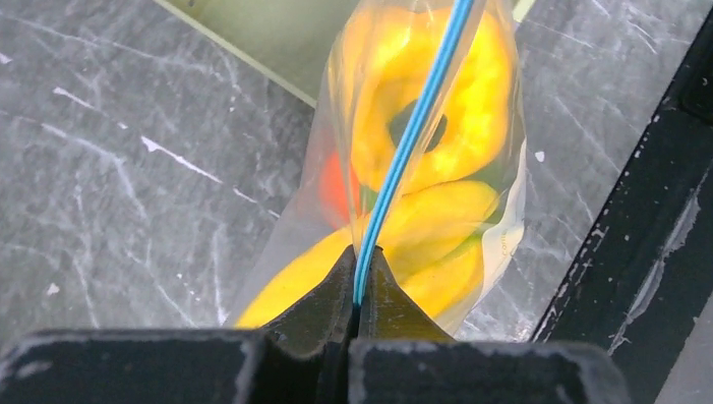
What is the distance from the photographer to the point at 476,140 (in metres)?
0.165

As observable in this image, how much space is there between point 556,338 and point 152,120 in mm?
449

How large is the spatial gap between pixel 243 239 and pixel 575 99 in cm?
34.6

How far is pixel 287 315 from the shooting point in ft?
0.291

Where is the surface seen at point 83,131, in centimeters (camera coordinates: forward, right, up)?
(47.1, -28.2, 7.3)

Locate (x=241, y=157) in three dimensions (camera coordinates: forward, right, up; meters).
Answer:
(0.445, -0.113, 0.044)

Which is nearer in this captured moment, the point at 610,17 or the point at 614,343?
the point at 614,343

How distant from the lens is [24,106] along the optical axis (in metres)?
0.483

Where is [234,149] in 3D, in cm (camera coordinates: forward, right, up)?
(44.6, -12.1, 5.3)

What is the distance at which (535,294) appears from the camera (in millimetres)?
395

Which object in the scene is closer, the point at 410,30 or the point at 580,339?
the point at 410,30

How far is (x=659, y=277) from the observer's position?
1.231ft

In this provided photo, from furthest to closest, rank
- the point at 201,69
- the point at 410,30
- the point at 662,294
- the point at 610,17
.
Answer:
the point at 201,69, the point at 610,17, the point at 662,294, the point at 410,30

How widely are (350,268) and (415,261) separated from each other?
0.060 meters

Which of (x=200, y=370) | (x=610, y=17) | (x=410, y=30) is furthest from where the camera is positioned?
(x=610, y=17)

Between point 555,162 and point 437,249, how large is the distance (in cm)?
27.8

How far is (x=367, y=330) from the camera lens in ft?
0.268

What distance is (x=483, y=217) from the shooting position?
17.6 cm

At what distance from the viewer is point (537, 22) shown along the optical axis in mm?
412

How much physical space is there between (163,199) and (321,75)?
0.664 feet

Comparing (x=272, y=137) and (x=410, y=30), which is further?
(x=272, y=137)

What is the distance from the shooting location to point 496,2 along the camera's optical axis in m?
0.158

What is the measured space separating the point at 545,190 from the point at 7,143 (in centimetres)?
55.3
